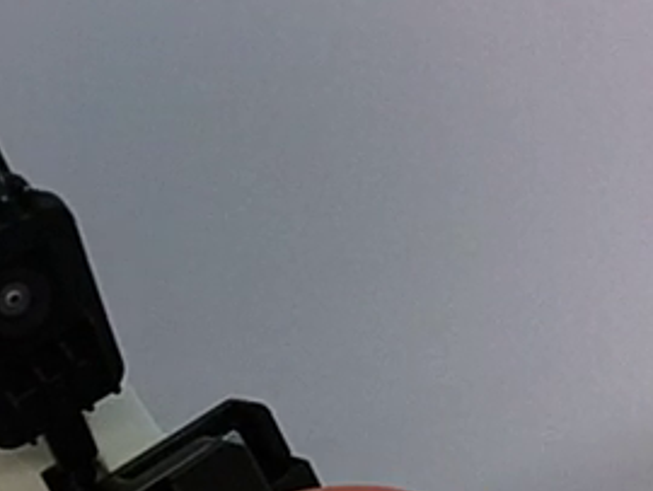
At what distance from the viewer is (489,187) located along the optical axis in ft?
1.789

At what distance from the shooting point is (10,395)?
0.524 ft

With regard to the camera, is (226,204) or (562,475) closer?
(226,204)

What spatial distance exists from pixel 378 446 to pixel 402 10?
30.8cm

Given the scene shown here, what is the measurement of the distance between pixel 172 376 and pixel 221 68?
20.4 centimetres

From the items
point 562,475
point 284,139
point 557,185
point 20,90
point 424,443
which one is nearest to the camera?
point 20,90

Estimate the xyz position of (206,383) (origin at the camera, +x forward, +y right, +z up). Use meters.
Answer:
(0.545, -0.080, -0.093)

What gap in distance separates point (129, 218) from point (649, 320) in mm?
401

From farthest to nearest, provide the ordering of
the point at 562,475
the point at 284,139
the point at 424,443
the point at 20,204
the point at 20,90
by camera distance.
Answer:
the point at 562,475, the point at 424,443, the point at 284,139, the point at 20,90, the point at 20,204

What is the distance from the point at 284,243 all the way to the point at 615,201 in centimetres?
24.3

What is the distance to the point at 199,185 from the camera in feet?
1.639

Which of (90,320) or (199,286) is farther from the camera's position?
(199,286)

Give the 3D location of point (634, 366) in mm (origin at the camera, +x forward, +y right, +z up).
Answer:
(628, 247, -98)

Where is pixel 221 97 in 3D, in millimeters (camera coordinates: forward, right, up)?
(485, -63, 88)

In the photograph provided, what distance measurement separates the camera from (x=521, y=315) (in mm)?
584

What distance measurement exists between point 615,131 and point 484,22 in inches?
5.07

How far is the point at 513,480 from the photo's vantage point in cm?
63.6

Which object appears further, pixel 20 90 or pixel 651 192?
pixel 651 192

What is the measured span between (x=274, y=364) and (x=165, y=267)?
101mm

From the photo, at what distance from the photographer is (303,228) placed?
52.4cm

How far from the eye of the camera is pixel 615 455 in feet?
2.149

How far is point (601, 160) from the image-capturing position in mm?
559

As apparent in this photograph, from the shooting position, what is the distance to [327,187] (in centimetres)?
51.9
